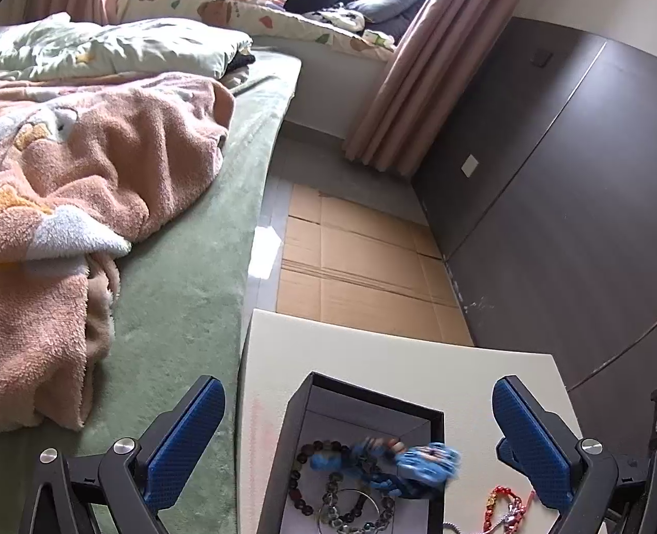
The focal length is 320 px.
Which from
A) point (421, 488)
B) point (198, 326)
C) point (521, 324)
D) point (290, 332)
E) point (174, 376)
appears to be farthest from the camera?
point (521, 324)

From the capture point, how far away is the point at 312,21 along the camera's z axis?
46.38 inches

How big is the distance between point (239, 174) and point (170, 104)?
143mm

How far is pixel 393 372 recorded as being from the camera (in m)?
0.284

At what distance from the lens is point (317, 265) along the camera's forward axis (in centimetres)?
101.7

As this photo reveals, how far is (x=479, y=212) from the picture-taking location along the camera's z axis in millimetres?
1137

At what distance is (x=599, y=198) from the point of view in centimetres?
62.5

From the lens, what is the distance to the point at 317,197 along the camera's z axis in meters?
1.295

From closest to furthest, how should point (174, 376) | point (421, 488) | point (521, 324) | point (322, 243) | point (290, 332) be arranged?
point (421, 488) → point (174, 376) → point (290, 332) → point (521, 324) → point (322, 243)

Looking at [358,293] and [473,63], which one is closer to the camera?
[358,293]

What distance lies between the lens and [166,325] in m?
0.232

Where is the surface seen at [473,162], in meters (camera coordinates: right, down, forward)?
(0.621, -0.465, 1.232)

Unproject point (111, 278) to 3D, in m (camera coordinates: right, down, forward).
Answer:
(-0.174, 0.007, 0.212)

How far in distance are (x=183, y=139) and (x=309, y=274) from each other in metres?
0.685

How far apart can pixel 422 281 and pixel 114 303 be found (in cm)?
107.1

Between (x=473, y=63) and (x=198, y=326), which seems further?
(x=473, y=63)

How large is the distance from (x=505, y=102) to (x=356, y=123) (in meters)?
0.729

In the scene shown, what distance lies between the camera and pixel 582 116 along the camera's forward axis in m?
0.691

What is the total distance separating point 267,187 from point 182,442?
121.6cm

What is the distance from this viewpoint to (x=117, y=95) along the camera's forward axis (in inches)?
11.18

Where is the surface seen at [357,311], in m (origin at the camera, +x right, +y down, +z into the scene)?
(0.087, 0.132, 0.939)

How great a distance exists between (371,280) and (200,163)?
2.588 ft

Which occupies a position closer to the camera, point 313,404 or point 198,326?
point 313,404
